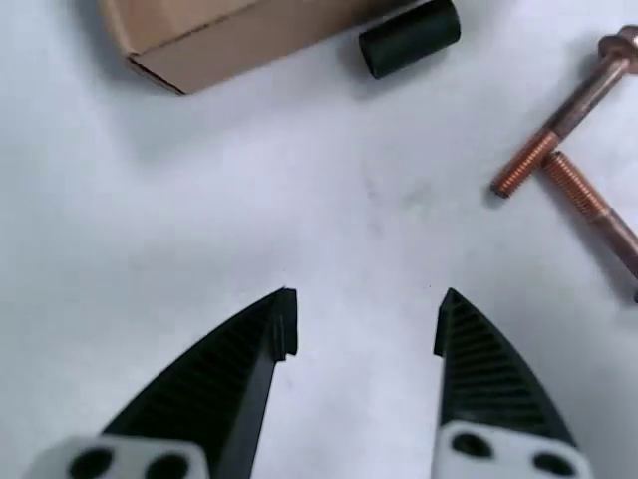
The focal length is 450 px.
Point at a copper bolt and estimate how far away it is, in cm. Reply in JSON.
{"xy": [559, 169], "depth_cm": 18.3}
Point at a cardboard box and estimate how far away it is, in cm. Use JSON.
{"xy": [186, 44], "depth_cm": 15.2}
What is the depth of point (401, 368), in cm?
19.5
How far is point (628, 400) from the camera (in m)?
0.188
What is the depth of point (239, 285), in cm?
19.9
